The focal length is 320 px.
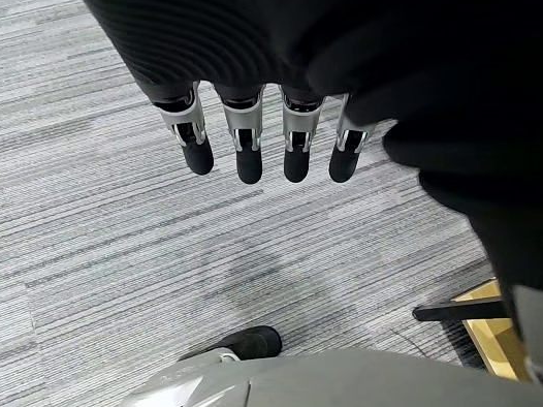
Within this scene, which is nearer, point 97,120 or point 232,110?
point 232,110

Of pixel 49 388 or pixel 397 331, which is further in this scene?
pixel 397 331

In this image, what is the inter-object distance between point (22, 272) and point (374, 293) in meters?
0.610

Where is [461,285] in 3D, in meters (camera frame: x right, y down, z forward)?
(0.364, 0.158, 0.613)

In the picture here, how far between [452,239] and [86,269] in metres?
0.692

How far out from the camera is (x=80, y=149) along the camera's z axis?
2.062 feet

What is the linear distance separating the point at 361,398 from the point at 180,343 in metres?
0.492

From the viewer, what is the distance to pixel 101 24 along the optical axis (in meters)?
0.078

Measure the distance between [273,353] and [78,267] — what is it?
0.359 m

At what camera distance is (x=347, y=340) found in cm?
54.3

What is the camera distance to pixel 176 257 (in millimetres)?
566

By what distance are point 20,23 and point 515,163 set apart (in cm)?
98.7

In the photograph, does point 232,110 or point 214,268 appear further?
point 214,268

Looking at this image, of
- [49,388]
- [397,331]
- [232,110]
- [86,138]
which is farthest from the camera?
[86,138]

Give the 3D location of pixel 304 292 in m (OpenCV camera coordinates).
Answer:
(0.059, 0.161, 0.569)

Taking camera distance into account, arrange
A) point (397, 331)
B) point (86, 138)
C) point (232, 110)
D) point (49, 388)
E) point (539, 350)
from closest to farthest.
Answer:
1. point (539, 350)
2. point (232, 110)
3. point (49, 388)
4. point (397, 331)
5. point (86, 138)

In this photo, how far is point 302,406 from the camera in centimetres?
9.0

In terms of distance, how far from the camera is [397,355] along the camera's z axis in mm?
99

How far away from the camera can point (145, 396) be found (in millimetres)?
275

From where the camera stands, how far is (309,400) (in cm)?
9.2

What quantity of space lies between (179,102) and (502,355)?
1.974 ft

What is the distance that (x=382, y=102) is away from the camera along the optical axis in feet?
0.206

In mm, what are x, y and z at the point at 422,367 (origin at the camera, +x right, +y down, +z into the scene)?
(42, 46, 87)
